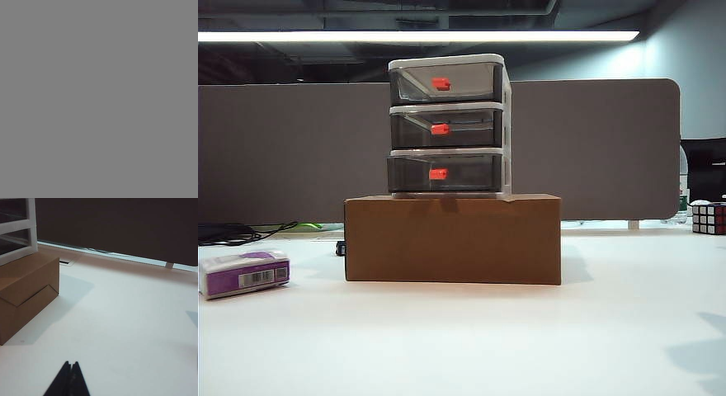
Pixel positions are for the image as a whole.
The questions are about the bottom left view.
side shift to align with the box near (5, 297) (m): left 0.11
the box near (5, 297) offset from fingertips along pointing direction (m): 0.16
